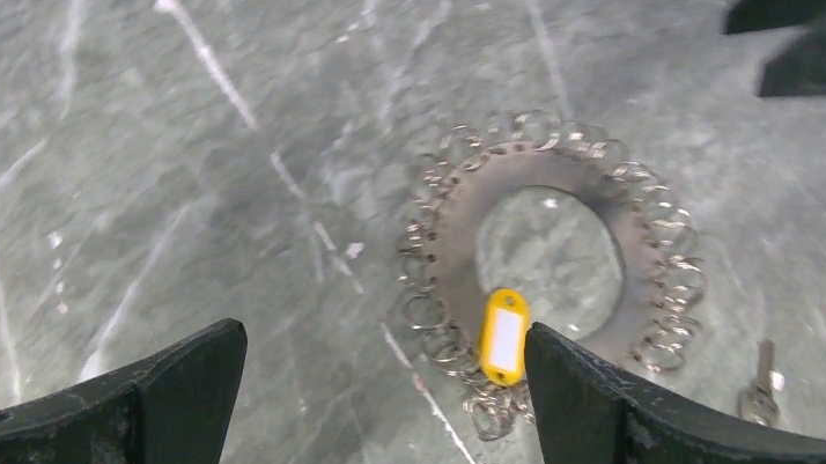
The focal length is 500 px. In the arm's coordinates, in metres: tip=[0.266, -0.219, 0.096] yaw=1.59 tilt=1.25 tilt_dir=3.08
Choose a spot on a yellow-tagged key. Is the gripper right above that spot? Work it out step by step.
Yellow-tagged key: pixel (508, 312)
Where the gripper would land: (347, 370)
Error right in the image ≈ 0.075 m
Error up in the image ≈ 0.031 m
Image right, in the arm's axes = (cos(yaw), sin(yaw)) = (cos(1.59), sin(1.59)) = (-0.019, 1.000)
Image up, in the arm's axes = (-sin(yaw), cos(yaw)) = (-1.000, -0.019)
Move = error right × image right + error up × image up = 0.075 × (-0.019, 1.000) + 0.031 × (-1.000, -0.019) = (-0.032, 0.074) m
New position = tip + move = (0.266, -0.219) + (-0.032, 0.074) = (0.234, -0.145) m
Distance to move = √((-0.032)² + 0.074²) = 0.081 m
Lined up (within 0.02 m)? 0.081 ≥ 0.02, so no
